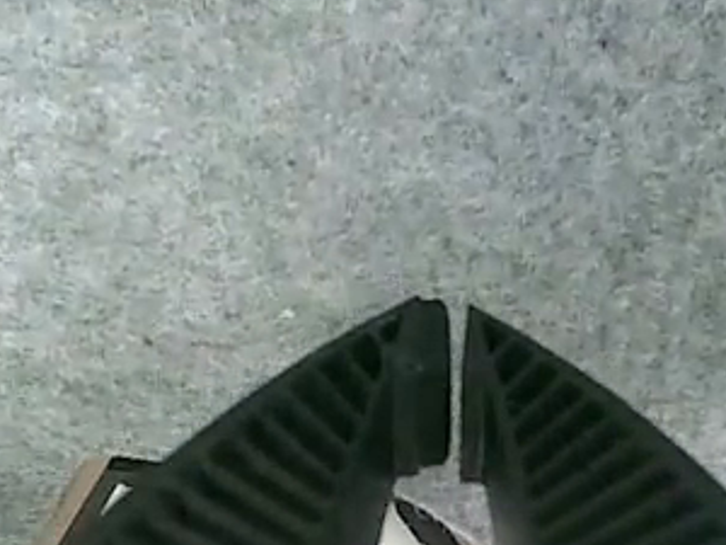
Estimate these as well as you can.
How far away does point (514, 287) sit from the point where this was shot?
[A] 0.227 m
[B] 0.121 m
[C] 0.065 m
A

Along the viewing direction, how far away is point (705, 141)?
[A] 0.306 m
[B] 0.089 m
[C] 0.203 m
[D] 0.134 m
C

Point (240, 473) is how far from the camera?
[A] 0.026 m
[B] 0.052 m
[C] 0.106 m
C

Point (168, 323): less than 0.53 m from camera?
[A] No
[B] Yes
B

